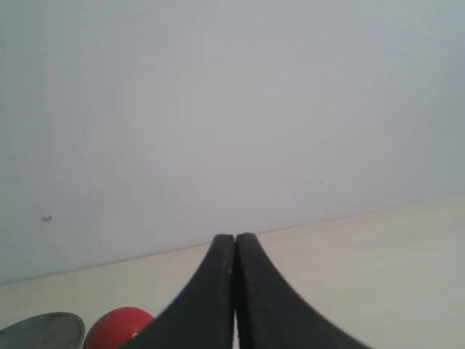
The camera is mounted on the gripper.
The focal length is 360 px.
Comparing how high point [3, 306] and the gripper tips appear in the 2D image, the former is lower.
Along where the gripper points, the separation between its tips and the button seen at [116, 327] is 21.9 cm.
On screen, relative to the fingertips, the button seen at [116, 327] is lower.
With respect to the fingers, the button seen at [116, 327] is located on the left.
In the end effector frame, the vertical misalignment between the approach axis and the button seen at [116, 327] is 24.6 cm down.
